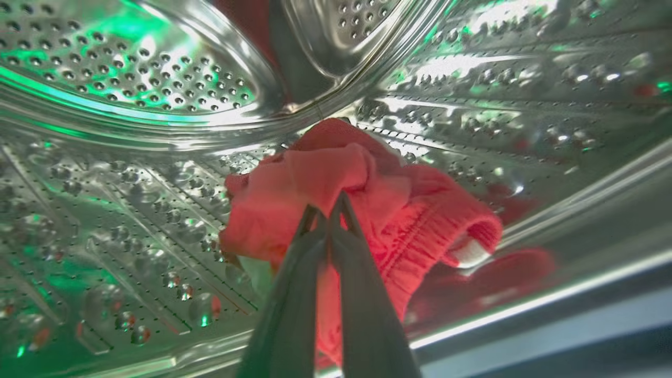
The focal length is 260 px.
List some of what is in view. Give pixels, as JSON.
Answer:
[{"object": "bunched red garment", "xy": [368, 193]}]

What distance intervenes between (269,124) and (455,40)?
25.3 centimetres

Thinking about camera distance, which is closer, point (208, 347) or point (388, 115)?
point (208, 347)

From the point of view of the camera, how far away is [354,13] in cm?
30.3

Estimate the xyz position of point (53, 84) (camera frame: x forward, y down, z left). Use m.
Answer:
(0.250, -0.102, 0.288)

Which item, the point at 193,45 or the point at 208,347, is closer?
the point at 208,347

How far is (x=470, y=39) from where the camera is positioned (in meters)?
0.274

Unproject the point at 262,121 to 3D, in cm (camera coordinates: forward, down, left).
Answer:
(36.4, -8.7, 10.1)

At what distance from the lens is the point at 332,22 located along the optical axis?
0.995ft

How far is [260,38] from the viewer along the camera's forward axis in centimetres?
30.1

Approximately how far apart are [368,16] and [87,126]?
0.339 m

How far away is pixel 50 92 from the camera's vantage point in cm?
24.9

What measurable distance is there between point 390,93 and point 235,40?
0.199 m

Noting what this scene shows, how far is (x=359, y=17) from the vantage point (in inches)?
12.15

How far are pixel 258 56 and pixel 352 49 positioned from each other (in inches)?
4.82

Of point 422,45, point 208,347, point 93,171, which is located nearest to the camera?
point 208,347

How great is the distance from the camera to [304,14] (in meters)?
0.287

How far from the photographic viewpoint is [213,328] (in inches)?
6.17
